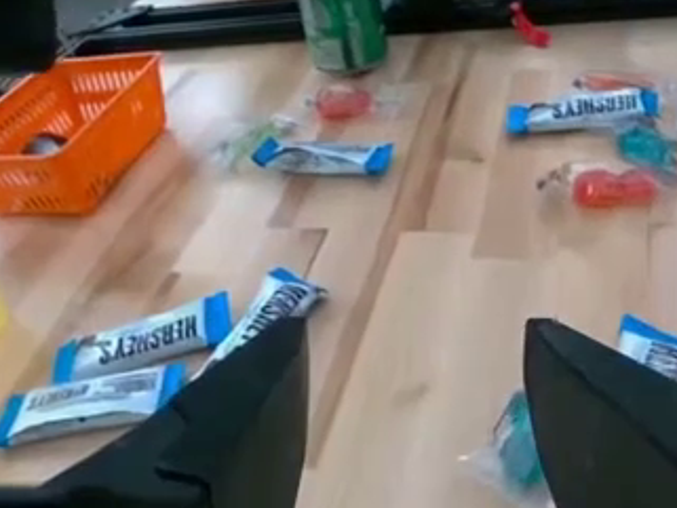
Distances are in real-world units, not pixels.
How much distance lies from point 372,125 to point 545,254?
185 mm

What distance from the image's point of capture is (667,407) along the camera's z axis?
0.073 metres

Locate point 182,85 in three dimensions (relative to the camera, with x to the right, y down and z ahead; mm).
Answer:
(-140, -152, 611)

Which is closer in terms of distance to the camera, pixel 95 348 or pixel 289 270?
pixel 95 348

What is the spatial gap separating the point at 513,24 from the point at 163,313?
38.8 centimetres

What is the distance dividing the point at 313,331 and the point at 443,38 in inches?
13.33

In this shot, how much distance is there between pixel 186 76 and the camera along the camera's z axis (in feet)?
2.056

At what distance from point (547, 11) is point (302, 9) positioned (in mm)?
202

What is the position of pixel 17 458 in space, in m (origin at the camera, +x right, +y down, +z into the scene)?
(-0.146, 0.093, 0.317)

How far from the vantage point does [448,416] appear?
0.287 metres

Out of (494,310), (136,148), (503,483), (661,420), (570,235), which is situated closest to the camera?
(661,420)

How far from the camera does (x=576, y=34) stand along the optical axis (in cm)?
53.3

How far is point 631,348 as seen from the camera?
28.1cm

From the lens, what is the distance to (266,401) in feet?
0.247

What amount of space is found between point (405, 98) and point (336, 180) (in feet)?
0.355

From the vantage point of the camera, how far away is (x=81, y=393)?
0.324 meters

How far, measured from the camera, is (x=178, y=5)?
2.404ft

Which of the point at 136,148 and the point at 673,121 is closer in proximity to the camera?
the point at 673,121

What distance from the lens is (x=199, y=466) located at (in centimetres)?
6.1

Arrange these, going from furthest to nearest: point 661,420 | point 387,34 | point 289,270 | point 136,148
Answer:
1. point 387,34
2. point 136,148
3. point 289,270
4. point 661,420

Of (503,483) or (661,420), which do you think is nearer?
(661,420)

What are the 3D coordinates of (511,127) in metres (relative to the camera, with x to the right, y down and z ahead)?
(0.112, -0.082, 0.438)

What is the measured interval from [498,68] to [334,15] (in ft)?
0.436
